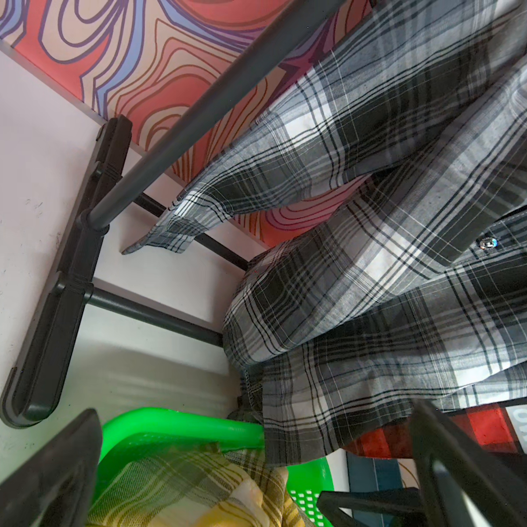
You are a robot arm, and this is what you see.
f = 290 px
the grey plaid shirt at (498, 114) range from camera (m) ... 0.225
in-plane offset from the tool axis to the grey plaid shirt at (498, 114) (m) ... 0.195 to the right, 0.079 up
